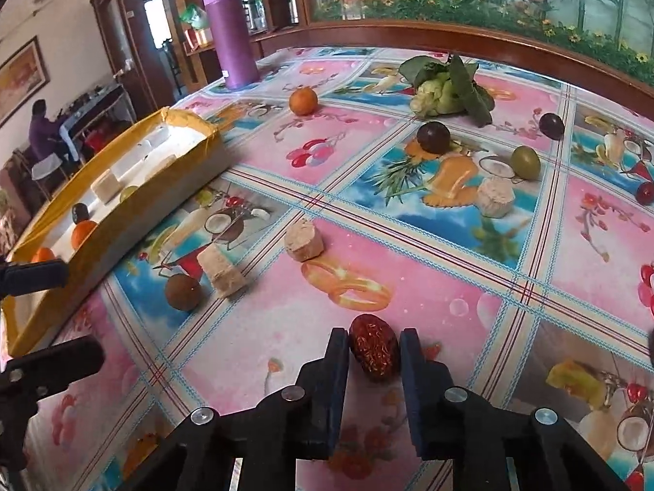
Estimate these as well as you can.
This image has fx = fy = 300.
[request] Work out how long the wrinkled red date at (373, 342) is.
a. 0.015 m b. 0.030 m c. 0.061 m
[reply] b. 0.030 m
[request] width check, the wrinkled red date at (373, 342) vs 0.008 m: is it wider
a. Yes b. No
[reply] a. Yes
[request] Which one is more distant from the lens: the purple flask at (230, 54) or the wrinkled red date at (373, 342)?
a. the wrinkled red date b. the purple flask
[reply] b. the purple flask
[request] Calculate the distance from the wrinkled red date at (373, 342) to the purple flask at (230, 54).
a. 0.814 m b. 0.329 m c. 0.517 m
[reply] c. 0.517 m
